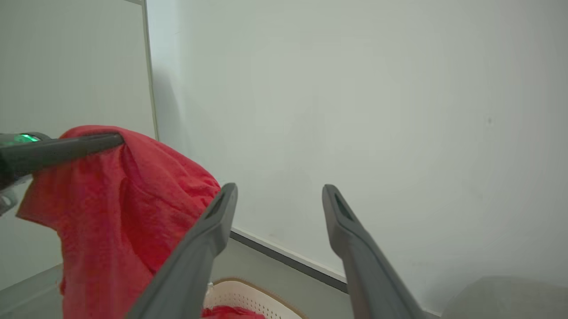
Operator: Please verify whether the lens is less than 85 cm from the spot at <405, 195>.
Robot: Yes
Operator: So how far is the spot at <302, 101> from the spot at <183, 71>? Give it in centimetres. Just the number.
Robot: 58.4
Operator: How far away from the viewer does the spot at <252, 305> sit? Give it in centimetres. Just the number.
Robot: 57.1
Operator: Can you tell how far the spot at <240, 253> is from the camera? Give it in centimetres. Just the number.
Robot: 92.2
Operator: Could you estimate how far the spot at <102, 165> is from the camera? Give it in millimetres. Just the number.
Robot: 185
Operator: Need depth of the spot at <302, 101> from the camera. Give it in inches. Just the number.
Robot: 25.3
